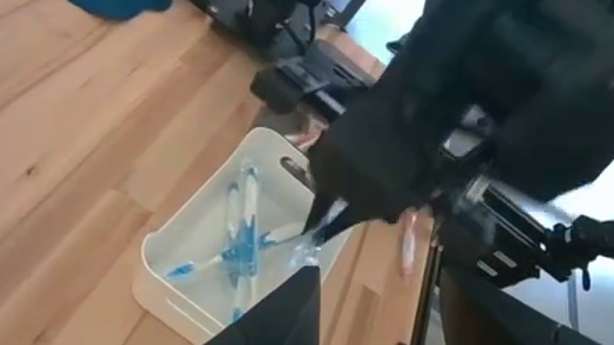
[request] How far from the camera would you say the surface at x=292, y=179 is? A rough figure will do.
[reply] about 48cm
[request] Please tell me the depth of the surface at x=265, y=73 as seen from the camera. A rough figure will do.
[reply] about 29cm
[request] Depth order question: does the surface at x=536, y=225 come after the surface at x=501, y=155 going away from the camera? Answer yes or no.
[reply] yes
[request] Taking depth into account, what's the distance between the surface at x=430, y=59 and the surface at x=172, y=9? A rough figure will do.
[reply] about 47cm
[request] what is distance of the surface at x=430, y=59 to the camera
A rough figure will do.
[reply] about 23cm
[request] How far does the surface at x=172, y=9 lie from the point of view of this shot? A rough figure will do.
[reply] about 61cm
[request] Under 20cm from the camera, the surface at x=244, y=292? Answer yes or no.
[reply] no
